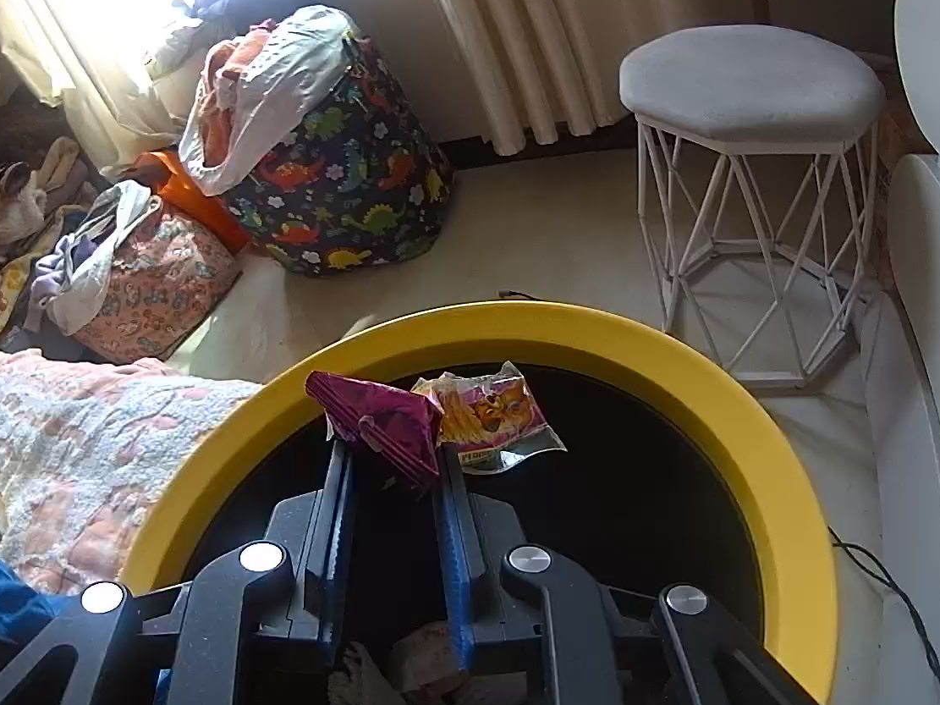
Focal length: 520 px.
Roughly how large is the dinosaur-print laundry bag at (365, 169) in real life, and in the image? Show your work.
Actual size: about 49.6 cm
Edge pixels: (289, 268), (411, 110)
Size in the image = sqrt((411 - 289)^2 + (268 - 110)^2) = 200 px
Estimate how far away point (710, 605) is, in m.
0.063
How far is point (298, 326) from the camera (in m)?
1.246
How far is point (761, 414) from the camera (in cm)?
13.4
